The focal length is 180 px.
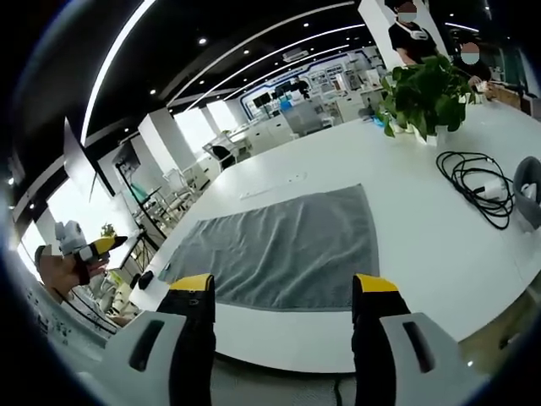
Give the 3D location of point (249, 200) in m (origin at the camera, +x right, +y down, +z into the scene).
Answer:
(-0.118, 0.007, 0.705)

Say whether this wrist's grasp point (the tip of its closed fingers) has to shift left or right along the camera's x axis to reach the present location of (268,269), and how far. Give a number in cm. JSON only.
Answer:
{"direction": "left", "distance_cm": 3.6}

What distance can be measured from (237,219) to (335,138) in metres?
0.628

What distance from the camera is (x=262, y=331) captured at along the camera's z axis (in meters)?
0.249

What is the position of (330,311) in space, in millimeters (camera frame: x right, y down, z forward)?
(81, 181, 236)

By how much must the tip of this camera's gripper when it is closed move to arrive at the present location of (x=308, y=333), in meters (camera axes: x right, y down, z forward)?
(0.033, 0.157, 0.092)

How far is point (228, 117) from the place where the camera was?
596.7 centimetres

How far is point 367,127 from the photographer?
2.647 ft

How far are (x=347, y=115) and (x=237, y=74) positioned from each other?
4.363 m

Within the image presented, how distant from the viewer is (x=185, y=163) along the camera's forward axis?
13.837 ft

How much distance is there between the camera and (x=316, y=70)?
203.11 inches

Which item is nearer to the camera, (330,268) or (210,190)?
(330,268)

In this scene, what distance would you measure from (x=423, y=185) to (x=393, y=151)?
8.89 inches

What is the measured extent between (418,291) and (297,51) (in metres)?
6.967

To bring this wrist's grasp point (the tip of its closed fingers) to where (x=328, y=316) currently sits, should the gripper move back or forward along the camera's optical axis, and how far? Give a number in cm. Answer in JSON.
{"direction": "forward", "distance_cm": 10.3}

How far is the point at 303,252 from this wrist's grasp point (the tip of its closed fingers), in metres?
0.253

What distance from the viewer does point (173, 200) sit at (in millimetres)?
3086

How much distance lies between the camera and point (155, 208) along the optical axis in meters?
2.106

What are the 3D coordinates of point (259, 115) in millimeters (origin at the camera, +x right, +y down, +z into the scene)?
(-711, -2879, 5746)

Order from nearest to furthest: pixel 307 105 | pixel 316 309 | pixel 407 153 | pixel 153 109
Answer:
pixel 316 309 < pixel 407 153 < pixel 307 105 < pixel 153 109

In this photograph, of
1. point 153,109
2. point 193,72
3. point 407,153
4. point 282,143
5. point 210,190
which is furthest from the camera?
point 153,109

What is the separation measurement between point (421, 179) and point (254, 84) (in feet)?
22.331

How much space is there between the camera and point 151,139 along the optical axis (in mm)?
3649

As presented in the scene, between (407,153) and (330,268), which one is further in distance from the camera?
(407,153)

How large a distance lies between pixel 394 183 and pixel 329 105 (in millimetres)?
2544

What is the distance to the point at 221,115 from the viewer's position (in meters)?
5.785

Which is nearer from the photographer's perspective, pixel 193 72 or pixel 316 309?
pixel 316 309
